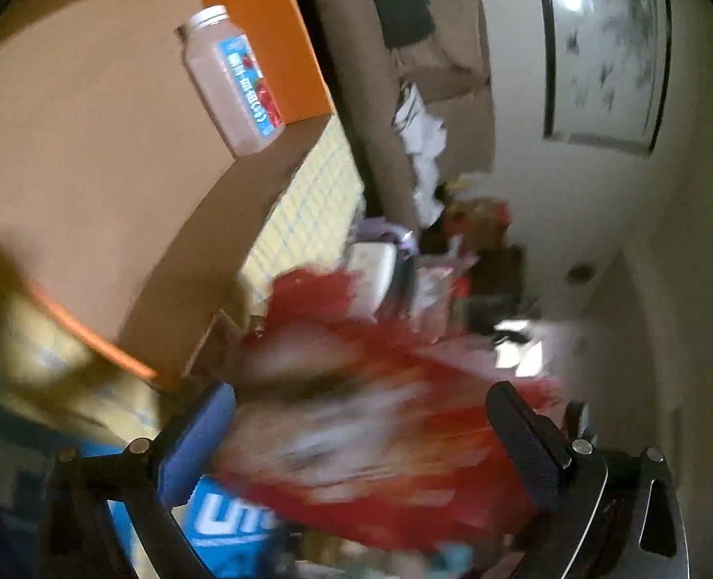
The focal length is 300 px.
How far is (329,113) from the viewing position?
28.1cm

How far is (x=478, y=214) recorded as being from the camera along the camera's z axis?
2040mm

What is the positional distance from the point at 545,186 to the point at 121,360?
2.495 m

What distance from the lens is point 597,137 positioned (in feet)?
4.643

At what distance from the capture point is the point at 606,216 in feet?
6.394

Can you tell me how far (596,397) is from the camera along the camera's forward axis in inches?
101.21

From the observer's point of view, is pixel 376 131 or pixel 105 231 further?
pixel 376 131

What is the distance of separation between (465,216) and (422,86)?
1.045 m

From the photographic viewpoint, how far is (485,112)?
4.315 feet

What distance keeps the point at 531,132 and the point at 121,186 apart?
7.048ft

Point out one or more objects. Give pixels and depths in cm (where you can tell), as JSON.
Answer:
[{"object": "drink bottle", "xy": [236, 99], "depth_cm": 21.7}, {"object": "blue carton", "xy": [226, 522], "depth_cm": 16.9}, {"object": "orange cardboard box", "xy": [99, 173]}]

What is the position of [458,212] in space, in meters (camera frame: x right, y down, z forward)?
(0.726, -0.551, 2.019)

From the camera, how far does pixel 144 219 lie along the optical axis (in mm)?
184

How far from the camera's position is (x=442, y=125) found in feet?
4.487

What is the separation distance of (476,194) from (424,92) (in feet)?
3.305

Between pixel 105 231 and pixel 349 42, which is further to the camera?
pixel 349 42

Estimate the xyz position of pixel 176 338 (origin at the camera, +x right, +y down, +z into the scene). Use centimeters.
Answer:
(-9.8, 2.6, 14.2)

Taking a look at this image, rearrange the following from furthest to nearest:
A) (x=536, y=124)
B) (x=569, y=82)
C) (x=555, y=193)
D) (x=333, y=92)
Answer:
(x=555, y=193) > (x=536, y=124) > (x=569, y=82) > (x=333, y=92)
